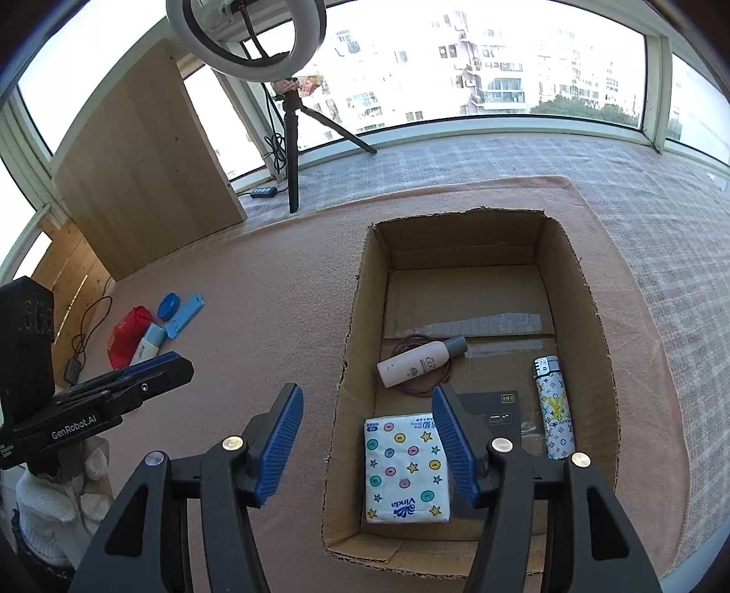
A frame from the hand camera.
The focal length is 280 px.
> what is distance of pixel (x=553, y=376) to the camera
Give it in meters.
The camera is 0.175 m from pixel (x=553, y=376).
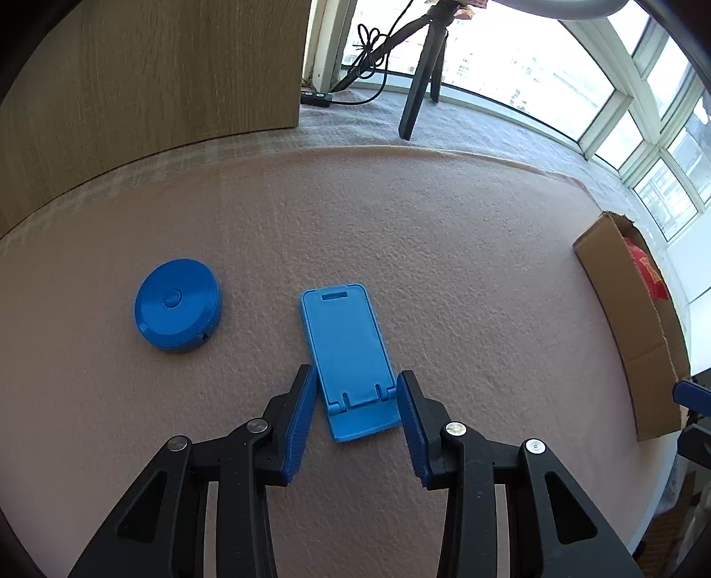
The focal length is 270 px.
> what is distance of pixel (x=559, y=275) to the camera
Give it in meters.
The camera is 0.209 m from pixel (x=559, y=275).
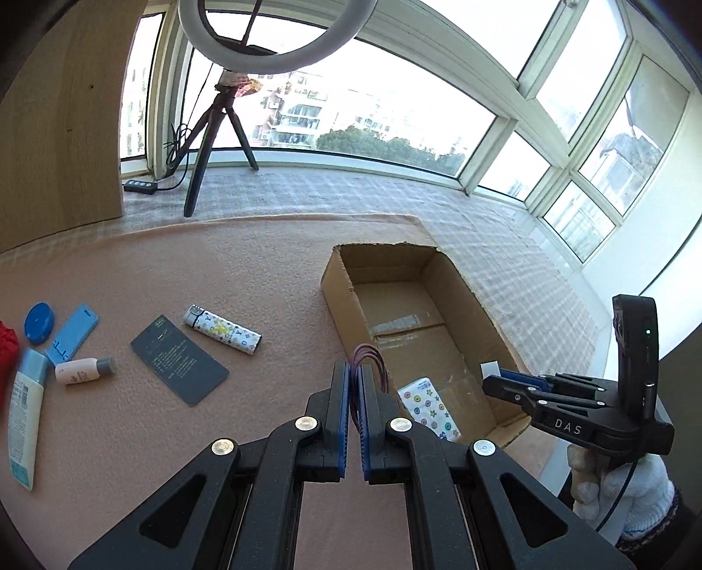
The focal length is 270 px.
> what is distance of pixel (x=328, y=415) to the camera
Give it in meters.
The camera is 0.084 m from pixel (x=328, y=415).
